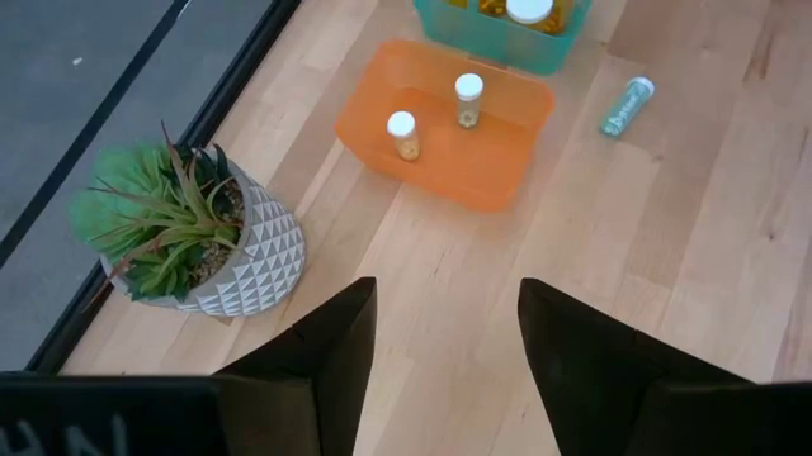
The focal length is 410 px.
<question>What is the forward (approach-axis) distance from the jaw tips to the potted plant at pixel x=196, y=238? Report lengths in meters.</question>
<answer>Counting only the direction the gripper points, the potted plant at pixel x=196, y=238 is ahead of the jaw tips by 0.178 meters.</answer>
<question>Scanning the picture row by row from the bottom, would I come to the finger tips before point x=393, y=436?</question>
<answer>No.</answer>
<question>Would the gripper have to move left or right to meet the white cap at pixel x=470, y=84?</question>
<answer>Relative to the end effector, the white cap at pixel x=470, y=84 falls on the right.</answer>
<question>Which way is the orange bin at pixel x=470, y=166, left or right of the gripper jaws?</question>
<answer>To bring the tool in line with the orange bin at pixel x=470, y=166, nudge it right.</answer>
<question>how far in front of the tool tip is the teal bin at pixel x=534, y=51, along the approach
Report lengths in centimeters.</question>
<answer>The fingertips would draw level with the teal bin at pixel x=534, y=51 after a forward move of 37.6 centimeters.</answer>
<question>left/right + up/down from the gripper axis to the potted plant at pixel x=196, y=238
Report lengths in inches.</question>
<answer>The alignment correction needed for the potted plant at pixel x=196, y=238 in gripper coordinates is 6.5 inches to the left and 2.0 inches down.</answer>
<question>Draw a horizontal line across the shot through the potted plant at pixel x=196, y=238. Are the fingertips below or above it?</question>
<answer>The fingertips appear below the potted plant at pixel x=196, y=238 in the shot.</answer>
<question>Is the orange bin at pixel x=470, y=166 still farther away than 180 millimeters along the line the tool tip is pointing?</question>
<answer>Yes.</answer>
